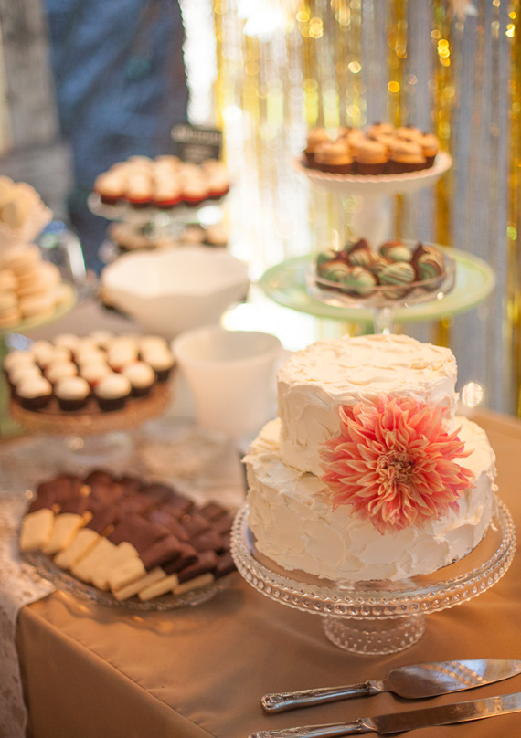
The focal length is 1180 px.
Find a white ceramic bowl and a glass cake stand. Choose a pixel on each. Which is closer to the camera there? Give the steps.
White ceramic bowl: at (175, 287), depth ≈ 197.8 cm
Glass cake stand: at (382, 599), depth ≈ 119.8 cm
Compare the depths: 119.8 < 197.8
Closer to the camera: glass cake stand
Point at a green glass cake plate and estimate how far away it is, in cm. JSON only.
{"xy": [434, 309], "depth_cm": 152.9}
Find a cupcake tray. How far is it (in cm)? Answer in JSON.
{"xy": [93, 416], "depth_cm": 163.7}
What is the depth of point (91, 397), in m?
1.655
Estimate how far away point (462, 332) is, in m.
2.349
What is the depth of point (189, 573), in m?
1.364
